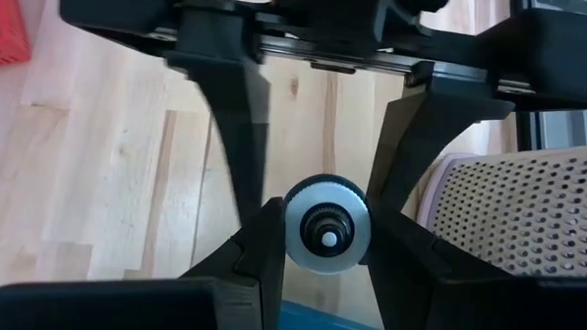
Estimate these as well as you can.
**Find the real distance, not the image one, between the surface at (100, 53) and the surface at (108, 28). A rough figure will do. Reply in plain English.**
It comes to 26 centimetres.

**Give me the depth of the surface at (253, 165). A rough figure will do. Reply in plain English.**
Around 12 centimetres.

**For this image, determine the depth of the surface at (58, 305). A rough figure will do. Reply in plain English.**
Approximately 4 centimetres.

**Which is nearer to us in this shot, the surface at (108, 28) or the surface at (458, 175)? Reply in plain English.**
Pretty sure it's the surface at (108, 28).

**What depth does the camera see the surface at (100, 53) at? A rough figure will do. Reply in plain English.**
Its depth is about 32 centimetres.

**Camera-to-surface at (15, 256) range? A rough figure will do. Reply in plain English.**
28 centimetres from the camera.

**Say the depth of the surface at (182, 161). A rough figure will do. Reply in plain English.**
Maybe 32 centimetres.

